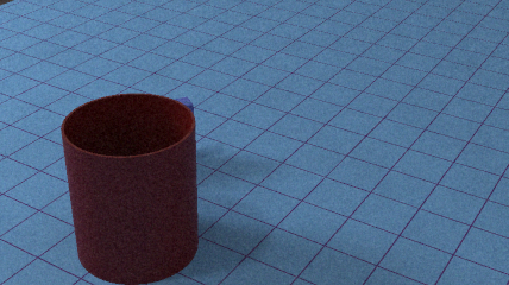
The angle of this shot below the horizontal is 30°.
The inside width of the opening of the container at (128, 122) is 7 cm.
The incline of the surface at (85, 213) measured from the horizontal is 90°.
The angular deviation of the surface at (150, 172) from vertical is 0°.
